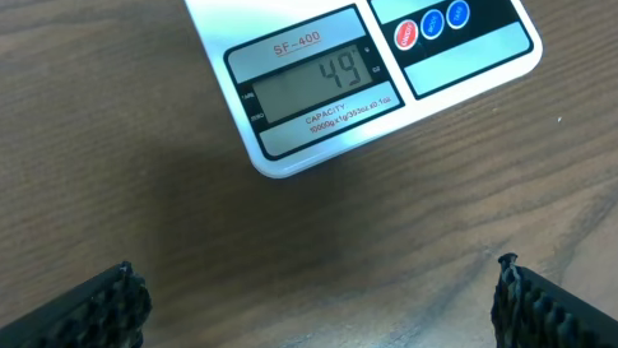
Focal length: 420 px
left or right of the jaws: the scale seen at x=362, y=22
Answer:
right
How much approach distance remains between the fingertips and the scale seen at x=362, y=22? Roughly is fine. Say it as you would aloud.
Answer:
thirteen centimetres
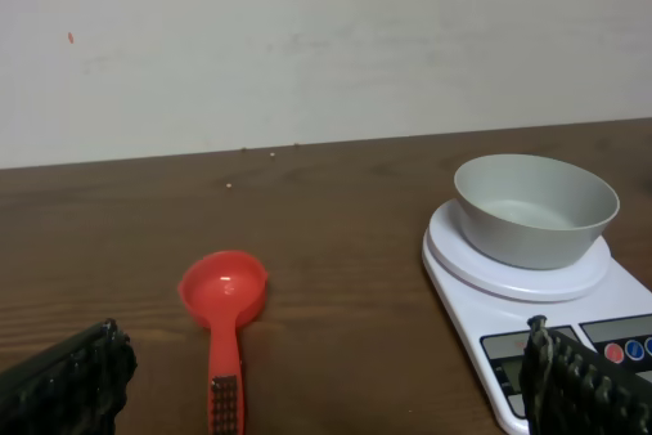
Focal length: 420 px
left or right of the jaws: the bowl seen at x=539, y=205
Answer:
right
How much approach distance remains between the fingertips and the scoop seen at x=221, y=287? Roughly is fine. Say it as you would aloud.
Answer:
twenty-one centimetres
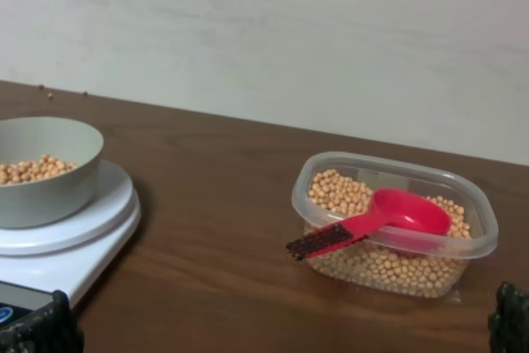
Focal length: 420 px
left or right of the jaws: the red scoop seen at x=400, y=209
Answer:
right
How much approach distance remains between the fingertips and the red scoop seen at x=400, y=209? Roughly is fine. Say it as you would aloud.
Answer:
twenty-three centimetres
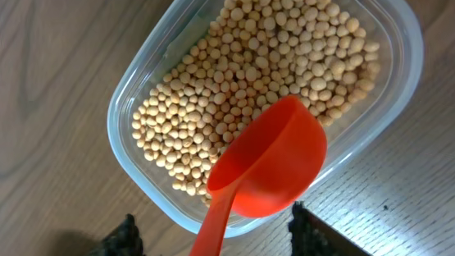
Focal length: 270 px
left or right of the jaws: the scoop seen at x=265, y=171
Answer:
right
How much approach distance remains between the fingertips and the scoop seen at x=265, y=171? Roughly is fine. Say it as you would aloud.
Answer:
two centimetres
